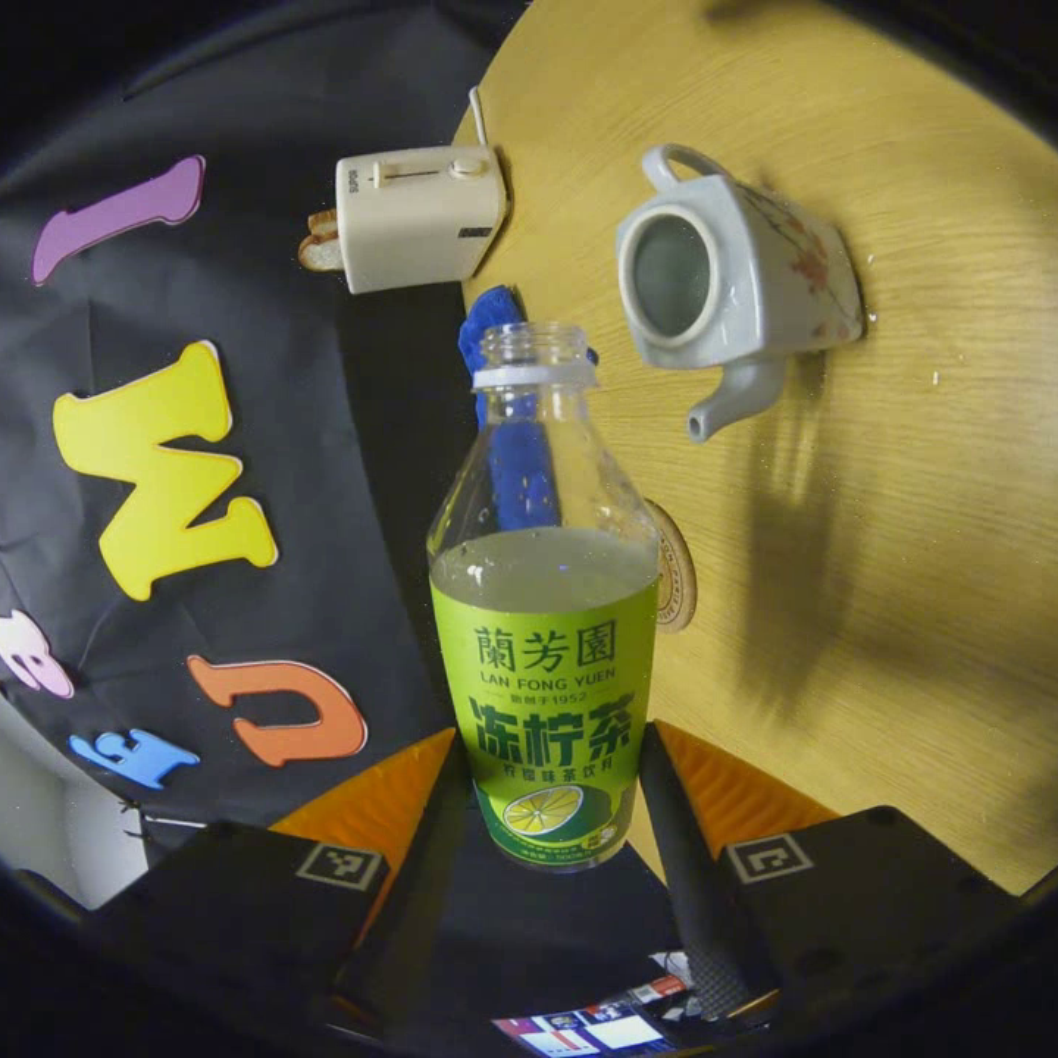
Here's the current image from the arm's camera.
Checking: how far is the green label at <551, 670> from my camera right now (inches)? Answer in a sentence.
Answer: The green label at <551, 670> is at a depth of 3.7 inches.
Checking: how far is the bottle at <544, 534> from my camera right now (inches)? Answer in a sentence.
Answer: The bottle at <544, 534> is at a depth of 3.7 inches.
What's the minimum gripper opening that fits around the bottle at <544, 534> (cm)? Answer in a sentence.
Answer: The bottle at <544, 534> has a width of 4.8 centimeters.
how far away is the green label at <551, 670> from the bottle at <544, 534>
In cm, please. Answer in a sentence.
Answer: As the crow flies, the bottle at <544, 534> to the green label at <551, 670> is 3.2 centimeters.
